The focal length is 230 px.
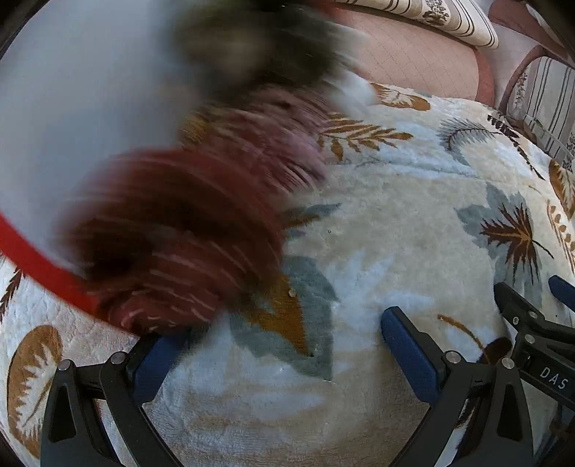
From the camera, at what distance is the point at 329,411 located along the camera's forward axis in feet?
0.242

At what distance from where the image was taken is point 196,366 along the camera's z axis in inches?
3.40

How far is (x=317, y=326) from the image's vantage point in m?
0.100

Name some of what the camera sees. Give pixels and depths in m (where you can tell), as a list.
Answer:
- red-edged box (37, 262)
- leaf-print blanket (417, 225): 0.135 m
- dark red scrunchie (177, 247)

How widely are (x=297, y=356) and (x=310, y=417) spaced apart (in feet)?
0.097

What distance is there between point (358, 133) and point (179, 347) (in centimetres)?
22.3

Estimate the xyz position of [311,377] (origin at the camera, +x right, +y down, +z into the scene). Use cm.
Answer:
(1.1, 6.3, 8.4)

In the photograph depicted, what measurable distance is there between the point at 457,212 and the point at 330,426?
0.169 meters

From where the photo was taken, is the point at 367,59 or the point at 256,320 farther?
the point at 367,59

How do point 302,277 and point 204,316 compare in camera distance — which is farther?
point 302,277

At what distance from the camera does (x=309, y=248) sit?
0.417 ft

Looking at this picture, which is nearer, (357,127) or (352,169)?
(352,169)

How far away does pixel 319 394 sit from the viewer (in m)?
0.079

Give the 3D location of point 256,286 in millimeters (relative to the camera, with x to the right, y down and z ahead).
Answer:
(-16, 27, 113)

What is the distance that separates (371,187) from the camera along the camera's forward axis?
0.156m

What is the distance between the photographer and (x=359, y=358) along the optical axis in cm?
8.9

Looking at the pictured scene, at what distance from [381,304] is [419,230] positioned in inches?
2.43

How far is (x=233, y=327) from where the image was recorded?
0.327 ft
